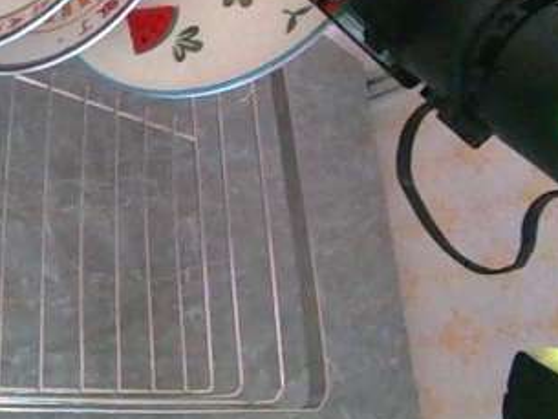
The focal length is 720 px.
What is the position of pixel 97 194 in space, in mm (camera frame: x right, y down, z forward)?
(-131, -10, 513)

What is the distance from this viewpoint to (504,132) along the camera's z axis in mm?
244

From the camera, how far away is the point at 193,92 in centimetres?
36.1

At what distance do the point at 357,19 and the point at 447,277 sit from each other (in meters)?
0.67

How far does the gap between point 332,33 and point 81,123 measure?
465 millimetres

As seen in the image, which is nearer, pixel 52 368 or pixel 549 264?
pixel 52 368

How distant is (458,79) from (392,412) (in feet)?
1.90

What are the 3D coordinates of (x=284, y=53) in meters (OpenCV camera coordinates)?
(0.003, -0.076, 0.349)

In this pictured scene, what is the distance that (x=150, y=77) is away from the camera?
0.37 m

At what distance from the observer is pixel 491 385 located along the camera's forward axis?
85.5 cm

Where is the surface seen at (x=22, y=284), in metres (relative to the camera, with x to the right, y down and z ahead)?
(-0.160, 0.048, 0.442)

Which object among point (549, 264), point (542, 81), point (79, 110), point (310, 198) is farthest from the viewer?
point (549, 264)

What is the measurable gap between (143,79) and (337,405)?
1.392ft

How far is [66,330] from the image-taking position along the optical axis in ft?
1.51

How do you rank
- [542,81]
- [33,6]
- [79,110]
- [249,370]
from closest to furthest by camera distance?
[542,81] < [33,6] < [79,110] < [249,370]

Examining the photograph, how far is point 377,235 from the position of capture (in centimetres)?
85.8

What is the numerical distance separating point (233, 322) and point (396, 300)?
0.30m

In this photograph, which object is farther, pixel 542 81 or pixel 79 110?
pixel 79 110

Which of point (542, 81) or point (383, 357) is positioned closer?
point (542, 81)

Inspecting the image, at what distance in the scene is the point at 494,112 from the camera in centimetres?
24.5

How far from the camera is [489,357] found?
861 mm

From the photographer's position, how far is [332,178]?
0.80 meters

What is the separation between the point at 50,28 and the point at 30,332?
0.623 feet
